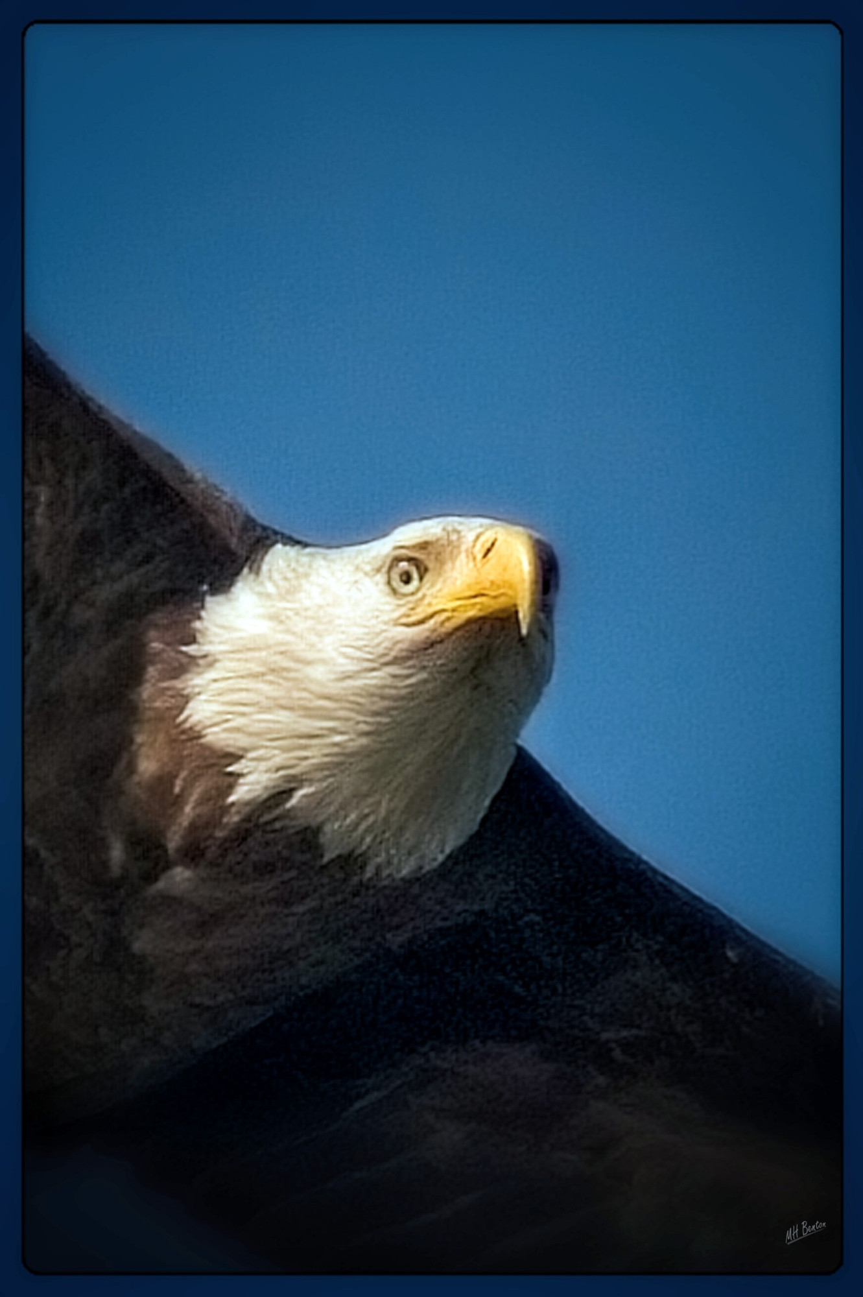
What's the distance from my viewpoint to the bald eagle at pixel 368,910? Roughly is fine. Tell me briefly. Maybe 88 centimetres.
